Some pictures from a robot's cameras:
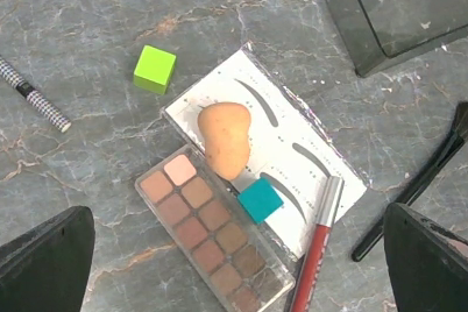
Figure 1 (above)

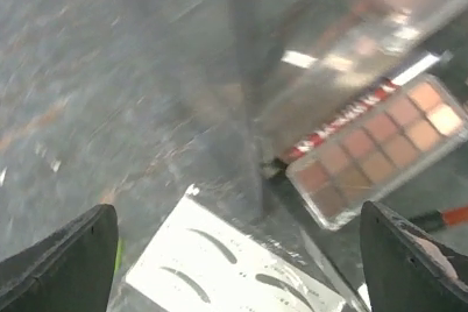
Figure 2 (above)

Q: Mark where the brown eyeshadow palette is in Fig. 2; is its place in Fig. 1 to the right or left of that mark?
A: Left.
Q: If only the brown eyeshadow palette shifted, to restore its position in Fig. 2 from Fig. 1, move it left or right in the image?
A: Right.
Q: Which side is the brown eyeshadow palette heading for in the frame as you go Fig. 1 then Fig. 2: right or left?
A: Right.
